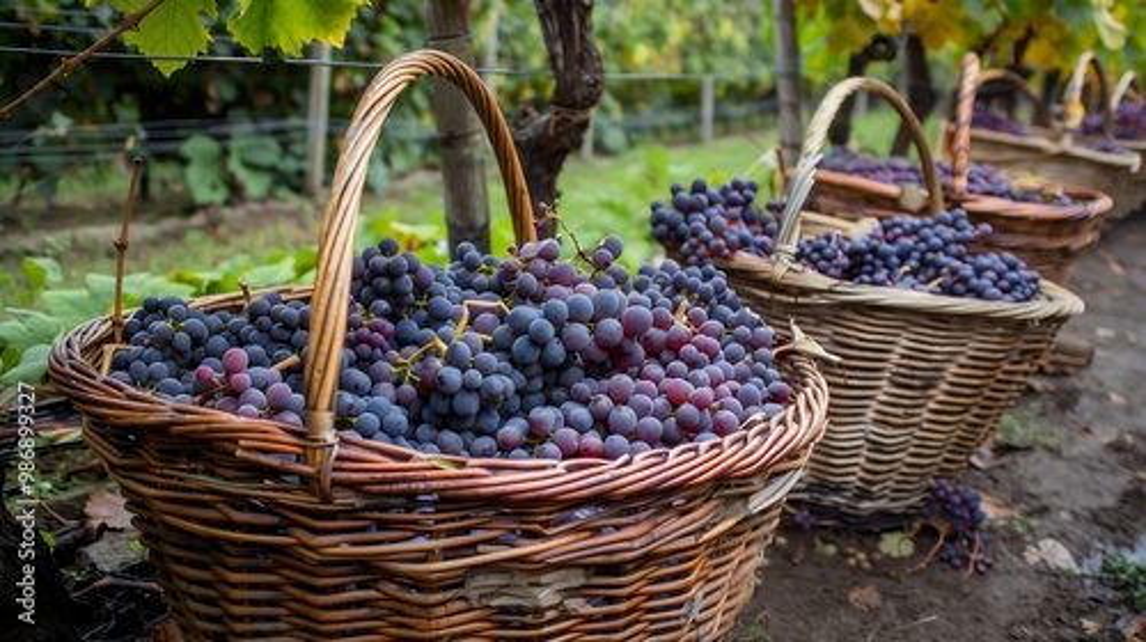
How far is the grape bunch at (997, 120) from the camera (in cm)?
474.6
